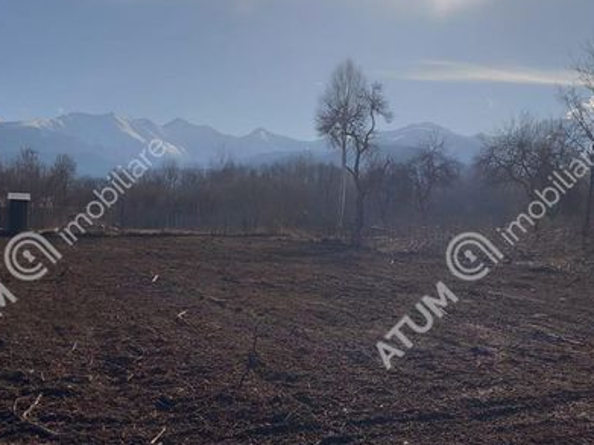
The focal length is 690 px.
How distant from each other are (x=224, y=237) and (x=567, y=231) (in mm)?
13364

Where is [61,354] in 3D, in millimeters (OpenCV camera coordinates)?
(-2261, 1292, 6934)

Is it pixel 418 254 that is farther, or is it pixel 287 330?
pixel 418 254

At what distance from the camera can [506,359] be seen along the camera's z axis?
6.82 meters

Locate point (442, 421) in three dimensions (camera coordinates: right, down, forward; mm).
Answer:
(1067, 1462, 4889)

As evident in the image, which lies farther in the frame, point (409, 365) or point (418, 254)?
point (418, 254)

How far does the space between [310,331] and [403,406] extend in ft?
10.2

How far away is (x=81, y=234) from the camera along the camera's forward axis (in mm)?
24056

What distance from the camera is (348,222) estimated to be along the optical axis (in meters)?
40.3

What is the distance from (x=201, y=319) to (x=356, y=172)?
1931cm

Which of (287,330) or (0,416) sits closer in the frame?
(0,416)

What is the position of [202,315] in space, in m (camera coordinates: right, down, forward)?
(-1.23, 1.24, 9.30)

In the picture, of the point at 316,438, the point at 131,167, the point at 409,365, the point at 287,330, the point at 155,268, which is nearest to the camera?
the point at 316,438

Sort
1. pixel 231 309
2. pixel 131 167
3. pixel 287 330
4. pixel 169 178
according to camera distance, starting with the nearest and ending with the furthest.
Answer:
1. pixel 287 330
2. pixel 231 309
3. pixel 131 167
4. pixel 169 178

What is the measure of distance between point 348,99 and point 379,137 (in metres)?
2.05

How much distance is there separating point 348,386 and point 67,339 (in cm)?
338

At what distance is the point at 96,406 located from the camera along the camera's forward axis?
210 inches

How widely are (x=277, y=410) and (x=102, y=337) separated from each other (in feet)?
10.5

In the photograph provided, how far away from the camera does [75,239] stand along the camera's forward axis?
877 inches

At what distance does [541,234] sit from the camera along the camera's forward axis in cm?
2538

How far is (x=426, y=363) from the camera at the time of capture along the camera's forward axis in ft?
21.9

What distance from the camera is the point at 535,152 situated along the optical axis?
1312 inches

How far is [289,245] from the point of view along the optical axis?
23.1 meters
